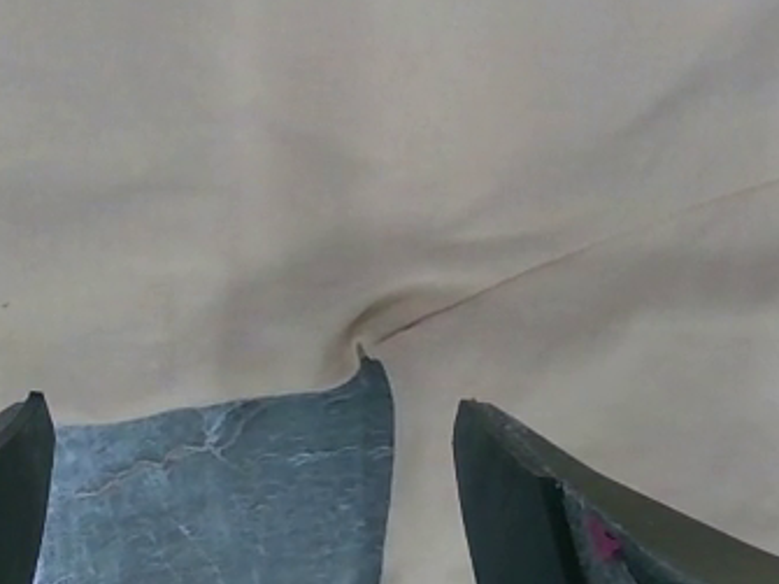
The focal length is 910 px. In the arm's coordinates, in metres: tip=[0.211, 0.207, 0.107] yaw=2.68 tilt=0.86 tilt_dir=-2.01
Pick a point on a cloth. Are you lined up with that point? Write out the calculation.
Cloth: at (115, 75)
Where the gripper would land if lowered straight down: (265, 374)
Error right in the picture: about -0.040 m
Error up in the picture: about 0.080 m
Picture right, in the arm's axes = (cos(yaw), sin(yaw)) = (cos(2.68), sin(2.68)) = (-0.895, 0.445)
Picture up, in the arm's axes = (-sin(yaw), cos(yaw)) = (-0.445, -0.895)
Move = error right * picture right + error up * picture up = -0.040 * (-0.895, 0.445) + 0.080 * (-0.445, -0.895) = (0.000, -0.089) m
New position = tip + move = (0.211, 0.207) + (0.000, -0.089) = (0.211, 0.118) m
Length of the move = sqrt(0.000^2 + (-0.089)^2) = 0.089 m
Lined up (within 0.02 m)? 0.089 >= 0.02, so no
